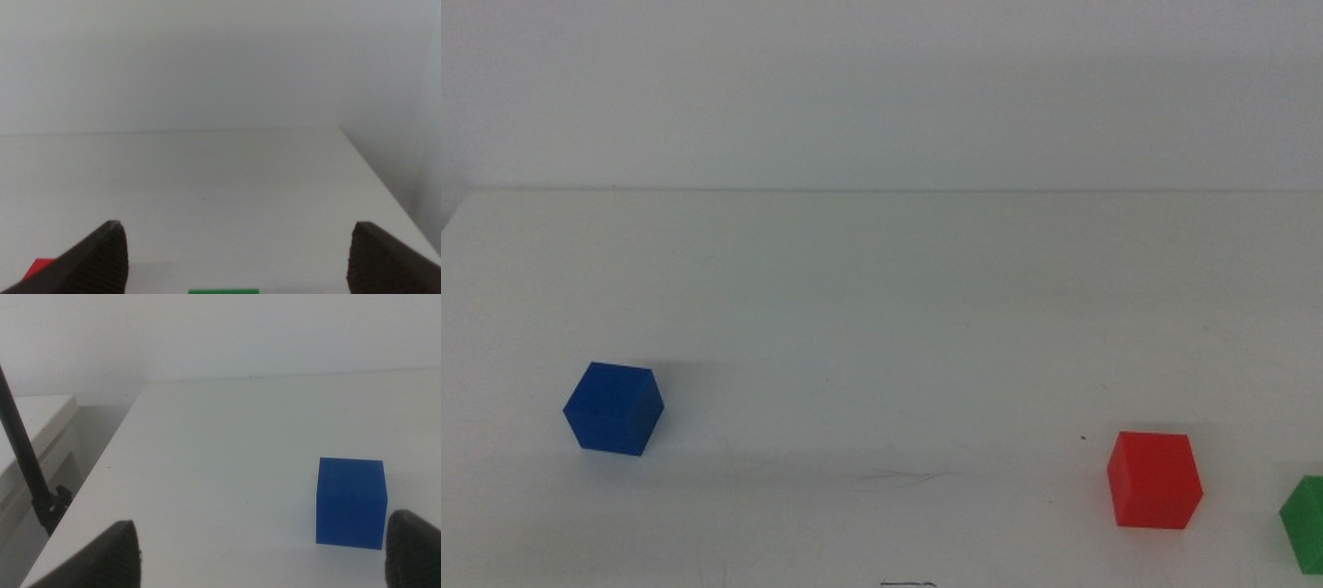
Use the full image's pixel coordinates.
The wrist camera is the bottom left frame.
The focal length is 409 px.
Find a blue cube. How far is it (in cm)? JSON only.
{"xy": [351, 502], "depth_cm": 30.3}
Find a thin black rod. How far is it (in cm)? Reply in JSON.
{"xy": [8, 414], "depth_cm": 41.4}
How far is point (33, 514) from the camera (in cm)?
51.0
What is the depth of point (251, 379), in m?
0.646
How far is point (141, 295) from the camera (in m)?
0.581
